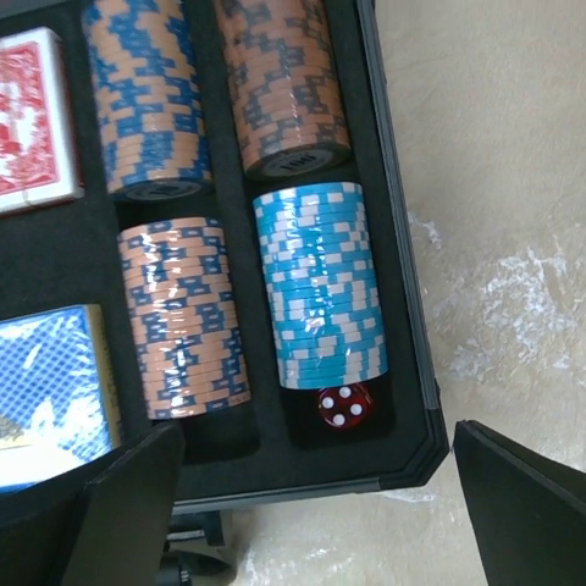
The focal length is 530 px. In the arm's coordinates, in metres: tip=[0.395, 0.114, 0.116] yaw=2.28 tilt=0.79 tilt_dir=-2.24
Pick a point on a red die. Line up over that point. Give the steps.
Red die: pixel (344, 402)
Going straight down, the gripper lands at: (344, 401)
Error right in the image ≈ 0.000 m
Error up in the image ≈ 0.000 m
Image right, in the arm's axes = (cos(yaw), sin(yaw)) = (cos(2.28), sin(2.28)) = (-0.651, 0.759)
Image up, in the arm's axes = (-sin(yaw), cos(yaw)) = (-0.759, -0.651)
Move = error right · image right + error up · image up = 0.000 · (-0.651, 0.759) + 0.000 · (-0.759, -0.651) = (0.000, 0.000) m
New position = tip + move = (0.395, 0.114) + (0.000, 0.000) = (0.395, 0.114) m
Length of the move = √(0.000² + 0.000²) = 0.000 m
Lined up before moving (within 0.02 m)? 0.000 < 0.02, so yes
